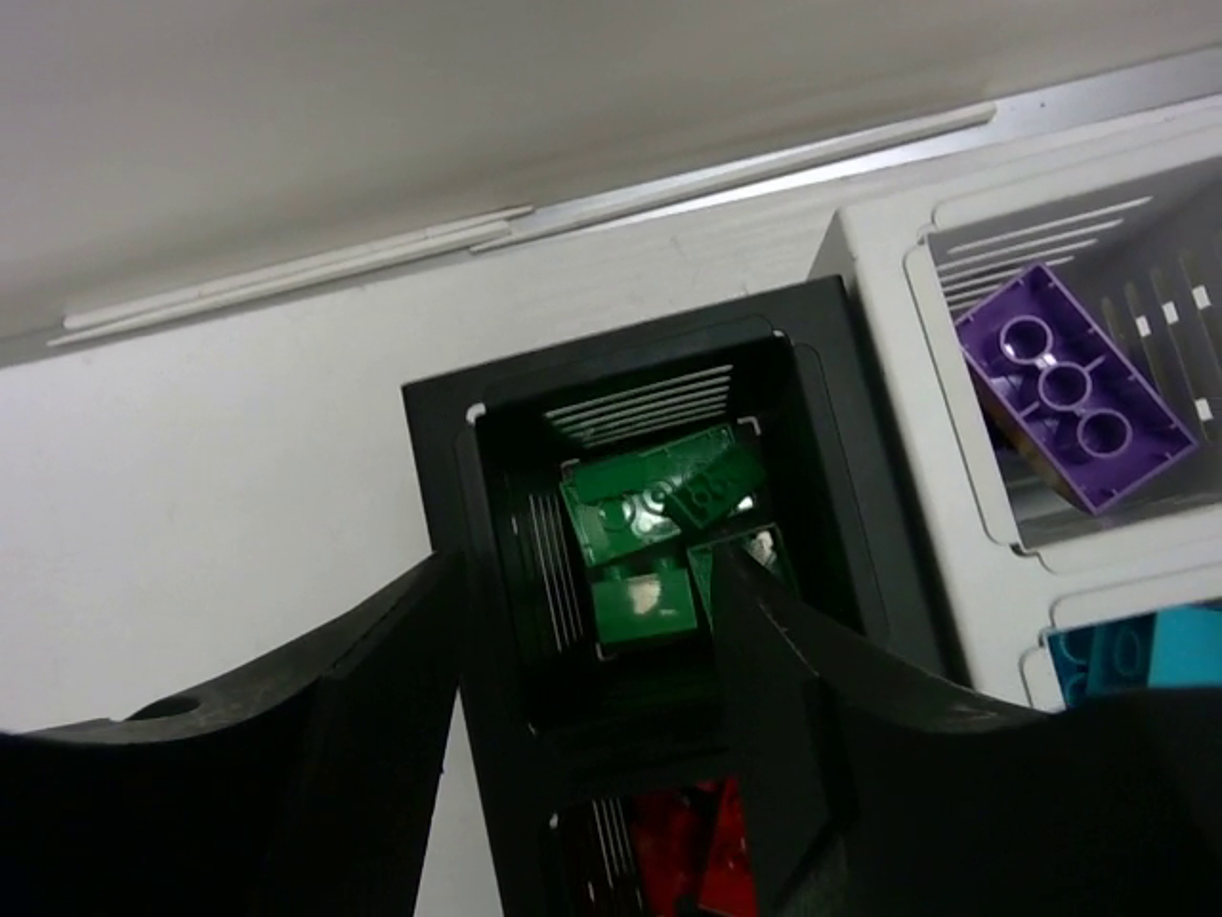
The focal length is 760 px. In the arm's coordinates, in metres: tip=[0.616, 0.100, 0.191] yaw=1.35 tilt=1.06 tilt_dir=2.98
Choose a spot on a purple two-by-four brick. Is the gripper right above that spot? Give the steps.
Purple two-by-four brick: at (1062, 392)
Going straight down, the gripper lands at: (635, 576)
Error right in the picture ≈ 0.122 m
Error up in the picture ≈ 0.047 m
Picture right, in the arm's axes = (cos(yaw), sin(yaw)) = (cos(1.35), sin(1.35)) = (0.219, 0.976)
Picture up, in the arm's axes = (-sin(yaw), cos(yaw)) = (-0.976, 0.219)
Move = error right · picture right + error up · picture up = 0.122 · (0.219, 0.976) + 0.047 · (-0.976, 0.219) = (-0.019, 0.129) m
Goal = tip + move = (0.616, 0.100) + (-0.019, 0.129) = (0.597, 0.229) m
Length of the move = √((-0.019)² + 0.129²) = 0.130 m
Lined up (within 0.02 m)? 0.130 ≥ 0.02, so no
